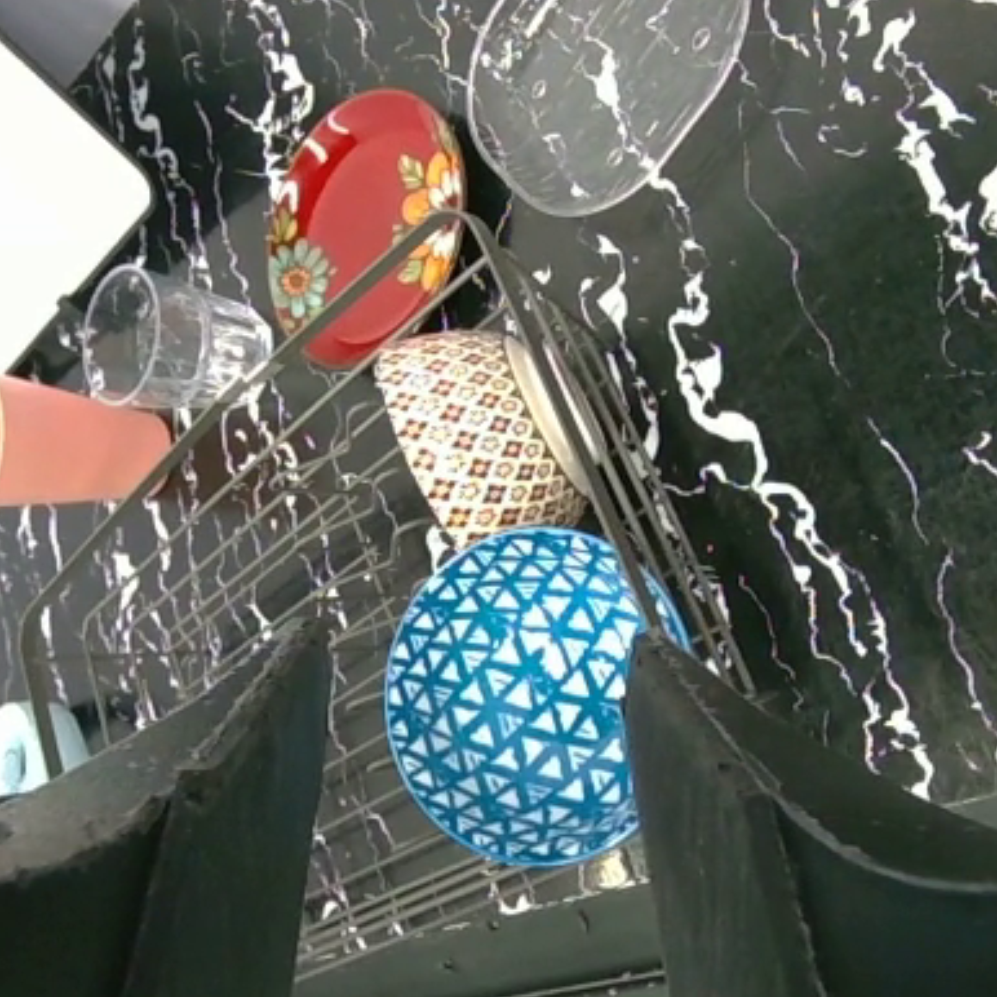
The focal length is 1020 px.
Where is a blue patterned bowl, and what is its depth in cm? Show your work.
Pixel: (512, 641)
Edge pixels: (508, 861), (517, 530)
Apparent size = √((517 − 508)² + (861 − 530)²) = 331 px
True size ≈ 11.7 cm
Depth = focal length × true size / apparent size = 1020 × 11.7 / 331 = 36.1 cm
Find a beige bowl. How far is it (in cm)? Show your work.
Pixel: (489, 473)
Edge pixels: (434, 333), (519, 525)
Apparent size = √((519 − 434)² + (525 − 333)²) = 210 px
True size ≈ 8.5 cm
Depth = focal length × true size / apparent size = 1020 × 8.5 / 210 = 41.3 cm
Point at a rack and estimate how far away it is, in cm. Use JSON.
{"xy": [300, 515], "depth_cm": 62.1}
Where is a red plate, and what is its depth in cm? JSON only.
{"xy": [380, 164], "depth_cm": 57.4}
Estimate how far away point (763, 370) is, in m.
0.43
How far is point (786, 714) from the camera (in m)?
0.42
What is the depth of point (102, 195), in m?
0.70
